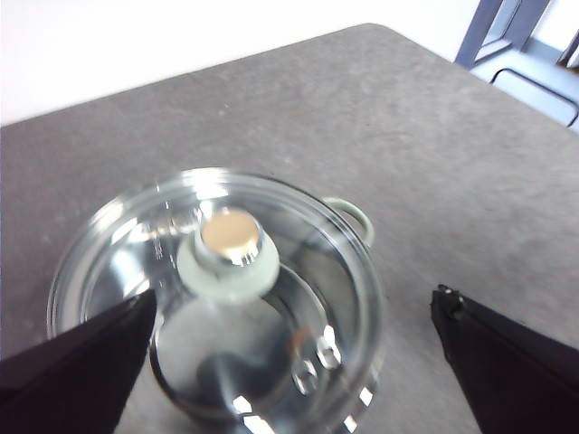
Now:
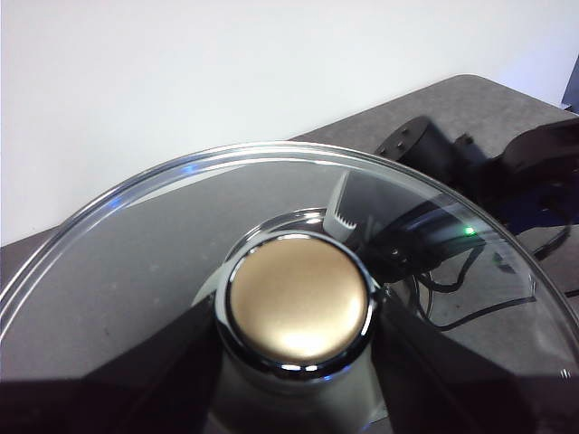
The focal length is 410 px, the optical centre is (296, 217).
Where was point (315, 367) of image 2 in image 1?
moved
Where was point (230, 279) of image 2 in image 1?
moved
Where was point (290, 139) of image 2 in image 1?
[174, 78]
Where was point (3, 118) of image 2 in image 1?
out of view
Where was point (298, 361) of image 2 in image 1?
moved
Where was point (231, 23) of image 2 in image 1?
out of view
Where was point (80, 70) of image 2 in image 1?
out of view
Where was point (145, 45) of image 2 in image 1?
out of view
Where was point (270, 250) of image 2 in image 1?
moved
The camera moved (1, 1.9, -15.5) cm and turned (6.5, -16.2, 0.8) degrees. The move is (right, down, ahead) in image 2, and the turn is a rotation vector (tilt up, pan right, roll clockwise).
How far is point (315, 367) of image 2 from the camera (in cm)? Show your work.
In image 1: it moved, so can't triangulate
Estimated depth: about 9.4 cm
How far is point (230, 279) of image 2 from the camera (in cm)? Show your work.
In image 1: it moved, so can't triangulate
Estimated depth: about 10.8 cm
